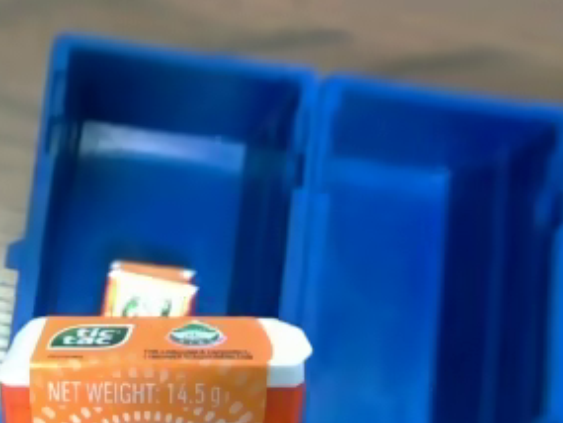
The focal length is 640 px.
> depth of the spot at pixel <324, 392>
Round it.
31 cm
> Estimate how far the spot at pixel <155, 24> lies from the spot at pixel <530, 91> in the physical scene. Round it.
19 cm
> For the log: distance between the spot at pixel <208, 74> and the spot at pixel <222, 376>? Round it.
18 cm
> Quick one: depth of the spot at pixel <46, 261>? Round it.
23 cm
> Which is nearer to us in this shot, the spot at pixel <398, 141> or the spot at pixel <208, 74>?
the spot at pixel <208, 74>
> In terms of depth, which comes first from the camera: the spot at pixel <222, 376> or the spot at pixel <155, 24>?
the spot at pixel <222, 376>
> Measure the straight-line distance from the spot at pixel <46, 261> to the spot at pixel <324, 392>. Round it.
15 cm
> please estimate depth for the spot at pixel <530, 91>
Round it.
36 cm
